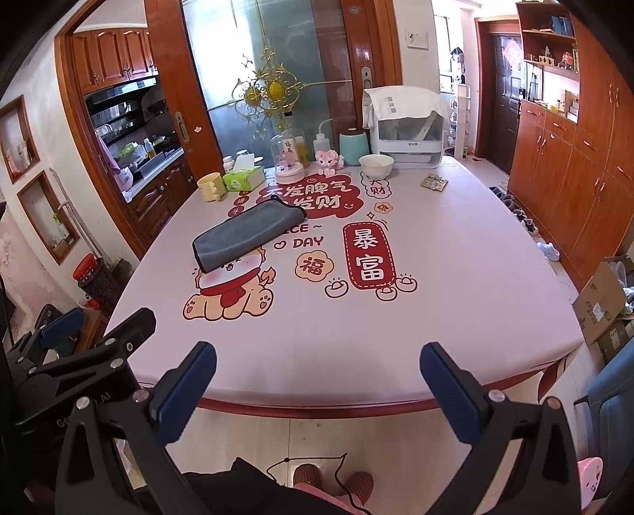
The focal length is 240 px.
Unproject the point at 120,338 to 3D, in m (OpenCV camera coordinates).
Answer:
(-0.111, 0.037, 0.099)

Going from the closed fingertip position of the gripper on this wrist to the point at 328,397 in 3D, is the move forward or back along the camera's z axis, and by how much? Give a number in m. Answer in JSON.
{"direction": "forward", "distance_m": 0.192}

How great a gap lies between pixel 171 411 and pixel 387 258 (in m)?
0.477

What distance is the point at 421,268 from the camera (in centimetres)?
45.7

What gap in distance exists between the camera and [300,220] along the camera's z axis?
23.99 inches

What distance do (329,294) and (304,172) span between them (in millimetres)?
543

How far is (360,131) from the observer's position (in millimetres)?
769

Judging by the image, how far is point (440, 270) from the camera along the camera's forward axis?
0.447 metres

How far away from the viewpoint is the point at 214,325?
431 millimetres

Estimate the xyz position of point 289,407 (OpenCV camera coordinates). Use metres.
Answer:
(-0.045, 0.208, 0.331)

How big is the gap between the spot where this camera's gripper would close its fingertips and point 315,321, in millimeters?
288

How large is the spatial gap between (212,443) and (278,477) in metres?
0.346

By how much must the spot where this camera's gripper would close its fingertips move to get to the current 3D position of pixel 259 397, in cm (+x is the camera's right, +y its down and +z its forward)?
(-9.3, 15.7, 20.4)

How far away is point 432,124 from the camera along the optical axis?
0.640 meters

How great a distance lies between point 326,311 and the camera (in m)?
0.424

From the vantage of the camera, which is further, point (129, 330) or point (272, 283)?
point (272, 283)

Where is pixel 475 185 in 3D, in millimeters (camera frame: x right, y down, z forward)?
(539, -299, 666)

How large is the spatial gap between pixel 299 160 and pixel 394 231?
0.459m

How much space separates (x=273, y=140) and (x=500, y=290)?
2.680ft

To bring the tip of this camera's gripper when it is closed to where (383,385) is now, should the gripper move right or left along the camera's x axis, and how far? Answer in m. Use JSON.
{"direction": "right", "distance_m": 0.095}

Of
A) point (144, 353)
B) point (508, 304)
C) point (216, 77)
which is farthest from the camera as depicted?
point (216, 77)

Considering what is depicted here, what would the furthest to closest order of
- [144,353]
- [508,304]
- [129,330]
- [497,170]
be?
[497,170]
[144,353]
[508,304]
[129,330]

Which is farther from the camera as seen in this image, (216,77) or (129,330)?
(216,77)

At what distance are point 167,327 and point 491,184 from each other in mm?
3025

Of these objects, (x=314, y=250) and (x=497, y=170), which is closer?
(x=314, y=250)

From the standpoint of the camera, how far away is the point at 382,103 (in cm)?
61.0

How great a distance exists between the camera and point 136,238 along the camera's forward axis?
124.0 cm
